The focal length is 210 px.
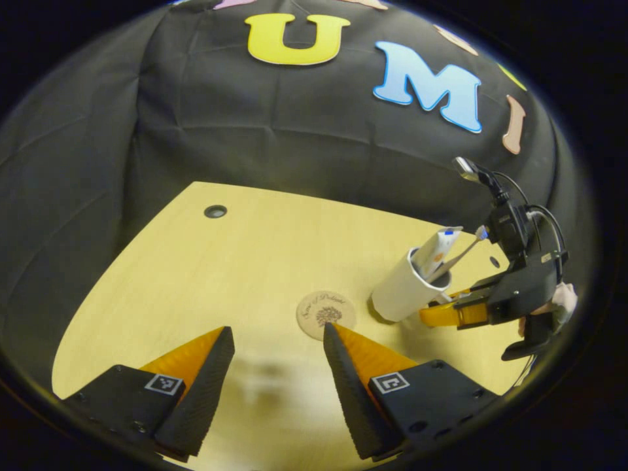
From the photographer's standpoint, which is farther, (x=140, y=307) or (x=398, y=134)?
(x=398, y=134)

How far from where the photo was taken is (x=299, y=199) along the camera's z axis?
2.011 ft

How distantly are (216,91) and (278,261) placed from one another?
0.655 meters

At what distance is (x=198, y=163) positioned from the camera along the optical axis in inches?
26.10

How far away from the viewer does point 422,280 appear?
25.2cm

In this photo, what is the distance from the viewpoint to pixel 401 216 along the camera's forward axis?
0.667 m

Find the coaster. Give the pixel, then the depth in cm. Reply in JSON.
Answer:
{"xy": [326, 314], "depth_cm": 32.6}

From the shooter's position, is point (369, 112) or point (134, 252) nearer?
point (134, 252)

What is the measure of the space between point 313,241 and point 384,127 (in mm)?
486

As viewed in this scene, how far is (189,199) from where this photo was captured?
51.6 centimetres

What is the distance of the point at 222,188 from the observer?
1.939 ft

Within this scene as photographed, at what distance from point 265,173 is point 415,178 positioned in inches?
21.48

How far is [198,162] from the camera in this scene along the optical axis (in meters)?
0.658

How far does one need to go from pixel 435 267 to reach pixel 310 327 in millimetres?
213

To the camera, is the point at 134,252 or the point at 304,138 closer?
the point at 134,252

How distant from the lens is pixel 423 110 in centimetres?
51.0

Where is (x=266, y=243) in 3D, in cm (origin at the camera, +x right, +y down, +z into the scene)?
(-10.1, 2.0, 43.8)

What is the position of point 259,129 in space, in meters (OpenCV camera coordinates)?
(-0.165, -0.399, 0.589)
